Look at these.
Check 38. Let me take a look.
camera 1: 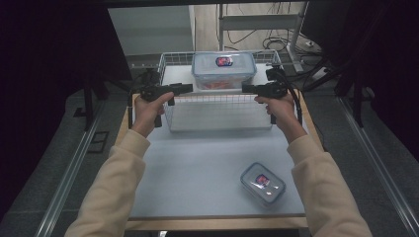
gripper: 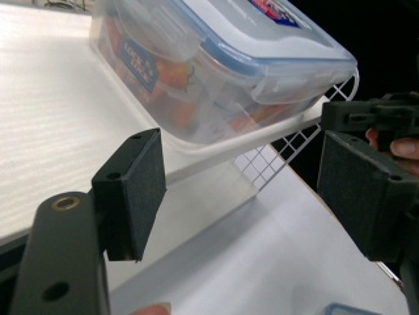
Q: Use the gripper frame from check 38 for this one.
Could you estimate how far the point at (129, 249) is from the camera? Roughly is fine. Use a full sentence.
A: The z-distance from the camera to the point at (129, 249) is 80 mm.
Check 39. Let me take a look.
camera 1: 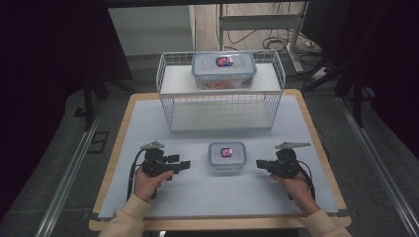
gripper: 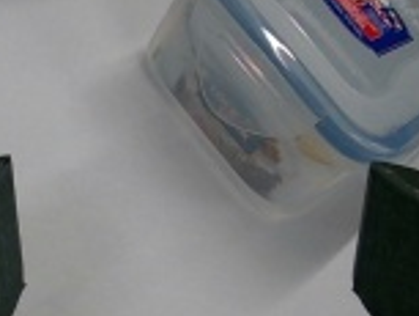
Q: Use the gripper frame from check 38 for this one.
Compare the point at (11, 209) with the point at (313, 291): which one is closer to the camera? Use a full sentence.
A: Checking the point at (11, 209) against the point at (313, 291), the one with less depth is the point at (11, 209).
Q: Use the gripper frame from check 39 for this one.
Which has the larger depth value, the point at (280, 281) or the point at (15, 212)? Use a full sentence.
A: Comparing the point at (280, 281) with the point at (15, 212), the object at greater depth is the point at (280, 281).
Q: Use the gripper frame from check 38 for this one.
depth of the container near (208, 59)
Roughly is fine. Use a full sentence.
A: Measured from the camera, the container near (208, 59) is 126 mm away.
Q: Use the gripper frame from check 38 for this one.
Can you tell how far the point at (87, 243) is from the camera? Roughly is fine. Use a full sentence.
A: Relative to the camera, the point at (87, 243) sits at a depth of 60 mm.
